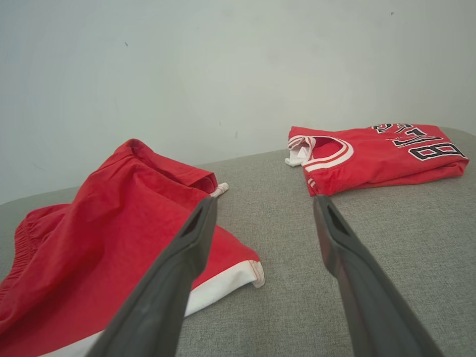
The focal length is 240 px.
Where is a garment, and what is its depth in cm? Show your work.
Position in the image: (385, 154)
Edges: (285, 162), (463, 155)
Size in the image = √((463 − 285)² + (162 − 155)²) = 178 px
Real size ≈ 22.5 cm
Distance from the camera = focal length × real size ÷ size in the image = 240 × 22.5 ÷ 178 = 30.3 cm
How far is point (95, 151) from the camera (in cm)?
60.2
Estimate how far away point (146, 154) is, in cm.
27.0
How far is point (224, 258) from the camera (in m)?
0.21
